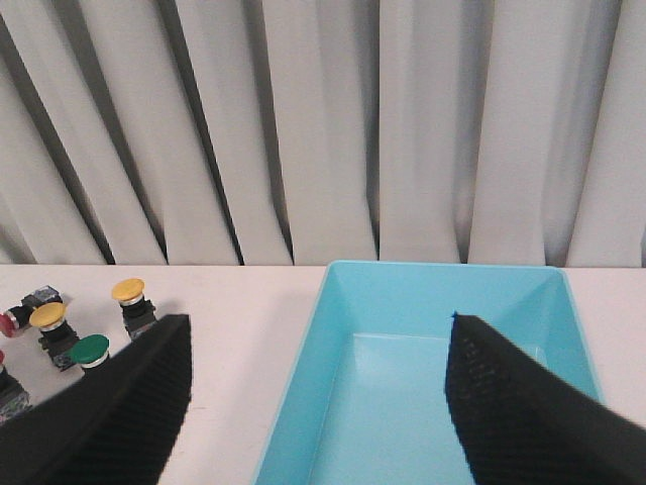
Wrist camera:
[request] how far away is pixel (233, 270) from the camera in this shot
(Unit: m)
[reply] 0.736
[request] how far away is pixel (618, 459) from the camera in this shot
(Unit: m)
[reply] 0.062
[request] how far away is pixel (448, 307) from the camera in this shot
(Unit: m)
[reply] 0.551
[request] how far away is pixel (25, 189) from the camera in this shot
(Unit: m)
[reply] 0.720
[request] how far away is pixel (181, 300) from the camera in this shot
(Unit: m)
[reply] 0.691
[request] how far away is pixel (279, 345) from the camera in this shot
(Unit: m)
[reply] 0.599
